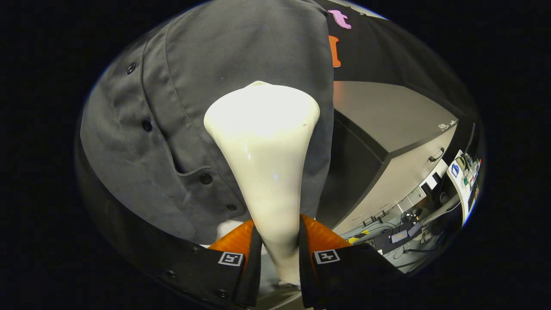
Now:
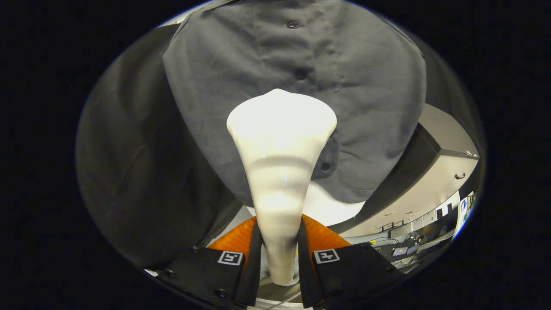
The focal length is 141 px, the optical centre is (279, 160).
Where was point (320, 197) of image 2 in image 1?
hidden
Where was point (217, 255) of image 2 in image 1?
on the gripper
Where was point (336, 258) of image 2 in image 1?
on the gripper
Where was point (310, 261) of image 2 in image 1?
on the gripper
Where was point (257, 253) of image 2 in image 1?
on the gripper
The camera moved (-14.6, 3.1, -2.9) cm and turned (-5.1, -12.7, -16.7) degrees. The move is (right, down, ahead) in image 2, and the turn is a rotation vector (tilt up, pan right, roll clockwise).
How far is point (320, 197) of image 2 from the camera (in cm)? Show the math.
Match in image 1: hidden, so can't triangulate
Depth by eye ≈ 33.2 cm
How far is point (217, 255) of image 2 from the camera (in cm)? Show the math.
Match in image 1: it moves with the camera, so can't triangulate
Depth by eye ≈ 6.1 cm
